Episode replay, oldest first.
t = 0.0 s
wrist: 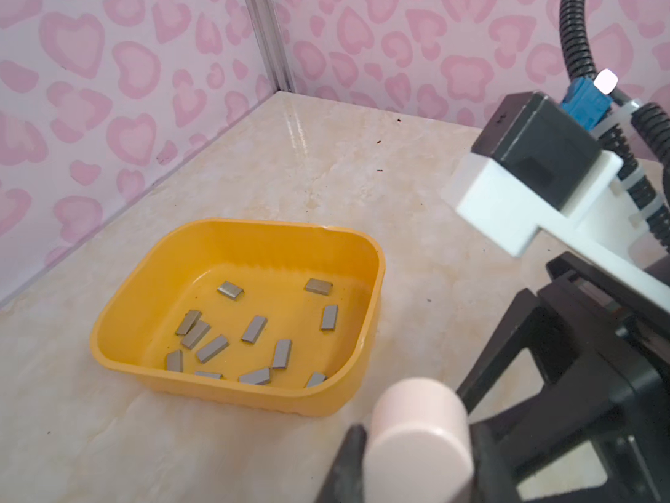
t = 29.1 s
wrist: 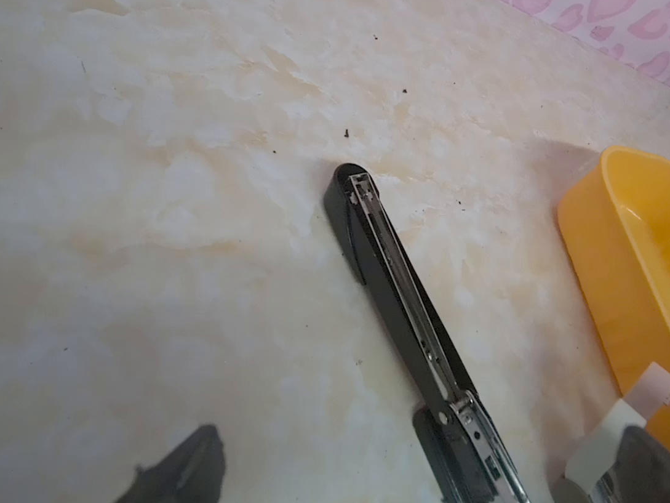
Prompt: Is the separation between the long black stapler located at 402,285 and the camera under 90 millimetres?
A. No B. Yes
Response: A.

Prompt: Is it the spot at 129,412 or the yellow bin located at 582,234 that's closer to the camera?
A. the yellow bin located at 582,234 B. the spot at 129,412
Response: B.

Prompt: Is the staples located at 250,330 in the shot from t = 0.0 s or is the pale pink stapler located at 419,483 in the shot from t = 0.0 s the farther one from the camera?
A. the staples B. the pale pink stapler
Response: A.

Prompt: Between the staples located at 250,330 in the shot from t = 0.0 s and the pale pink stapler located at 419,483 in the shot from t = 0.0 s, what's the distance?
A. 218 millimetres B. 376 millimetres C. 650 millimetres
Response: B.

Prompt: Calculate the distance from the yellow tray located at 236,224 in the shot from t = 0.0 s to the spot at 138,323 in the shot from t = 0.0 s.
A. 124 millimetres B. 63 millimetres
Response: A.

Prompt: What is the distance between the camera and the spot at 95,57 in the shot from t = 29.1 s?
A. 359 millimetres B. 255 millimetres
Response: B.

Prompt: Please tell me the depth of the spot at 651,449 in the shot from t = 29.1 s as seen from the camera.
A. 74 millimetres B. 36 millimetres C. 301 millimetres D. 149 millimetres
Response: A.

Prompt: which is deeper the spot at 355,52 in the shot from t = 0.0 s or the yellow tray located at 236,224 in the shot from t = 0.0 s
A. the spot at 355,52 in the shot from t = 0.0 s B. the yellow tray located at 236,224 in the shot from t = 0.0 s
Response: A.

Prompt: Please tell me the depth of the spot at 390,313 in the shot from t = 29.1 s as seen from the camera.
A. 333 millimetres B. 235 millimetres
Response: B.

